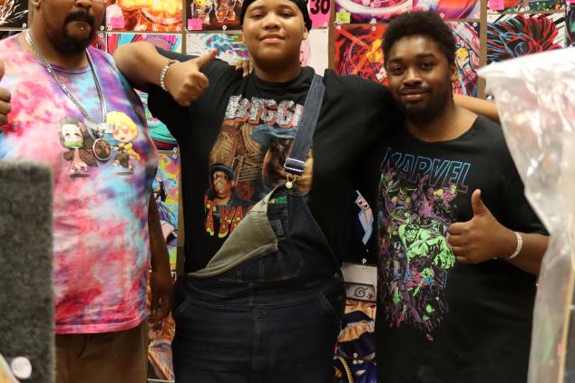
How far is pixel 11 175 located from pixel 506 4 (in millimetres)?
2550

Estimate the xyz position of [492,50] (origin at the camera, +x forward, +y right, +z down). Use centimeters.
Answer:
(304, 84, -58)

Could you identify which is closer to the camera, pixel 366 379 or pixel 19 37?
pixel 19 37

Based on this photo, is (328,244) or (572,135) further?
(328,244)

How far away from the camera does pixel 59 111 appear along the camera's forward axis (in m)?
1.96

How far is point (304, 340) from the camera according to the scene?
86.4 inches

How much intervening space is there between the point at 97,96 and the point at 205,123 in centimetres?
34

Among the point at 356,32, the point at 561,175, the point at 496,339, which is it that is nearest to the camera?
the point at 561,175

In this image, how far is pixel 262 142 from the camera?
2.20 m

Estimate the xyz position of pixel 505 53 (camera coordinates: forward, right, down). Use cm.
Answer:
(302, 89, -57)

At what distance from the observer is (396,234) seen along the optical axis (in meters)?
2.04

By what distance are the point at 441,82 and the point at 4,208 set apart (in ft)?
4.64

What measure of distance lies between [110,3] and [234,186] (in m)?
1.42

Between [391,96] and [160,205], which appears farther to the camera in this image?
[160,205]

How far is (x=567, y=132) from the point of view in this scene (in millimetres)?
1122

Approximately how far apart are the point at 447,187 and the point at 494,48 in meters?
1.28

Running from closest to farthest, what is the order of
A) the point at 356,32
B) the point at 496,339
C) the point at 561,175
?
the point at 561,175, the point at 496,339, the point at 356,32

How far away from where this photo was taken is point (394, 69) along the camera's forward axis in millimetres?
2085

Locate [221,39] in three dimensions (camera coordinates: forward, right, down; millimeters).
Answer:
(3177, -288, -668)

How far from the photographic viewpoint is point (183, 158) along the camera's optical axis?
2.31 metres

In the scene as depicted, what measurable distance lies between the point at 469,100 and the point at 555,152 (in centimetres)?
118

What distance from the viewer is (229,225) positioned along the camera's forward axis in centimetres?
220

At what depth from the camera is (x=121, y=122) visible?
2064mm
